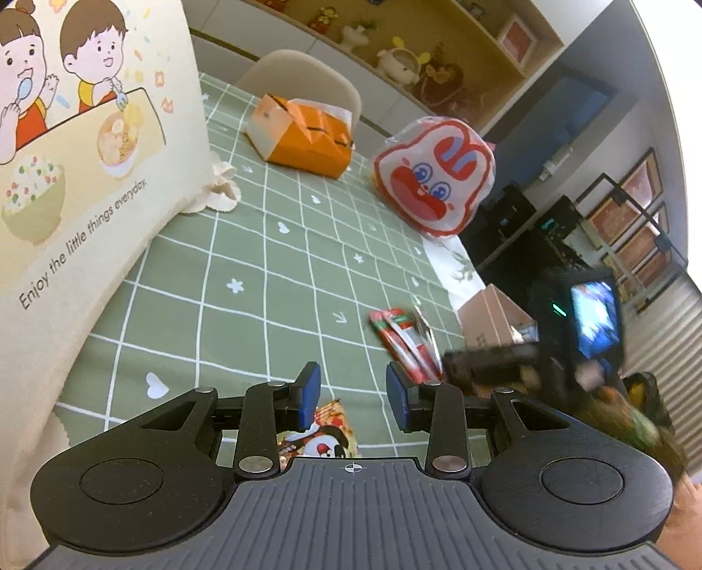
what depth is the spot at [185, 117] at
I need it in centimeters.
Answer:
20.4 cm.
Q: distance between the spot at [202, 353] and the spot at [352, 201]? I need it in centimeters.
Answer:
36.7 cm.
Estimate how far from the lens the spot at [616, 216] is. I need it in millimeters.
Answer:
2196 mm.
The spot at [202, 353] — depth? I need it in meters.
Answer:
0.192 m.
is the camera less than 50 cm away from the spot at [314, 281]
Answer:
Yes.
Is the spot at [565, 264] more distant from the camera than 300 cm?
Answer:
No.
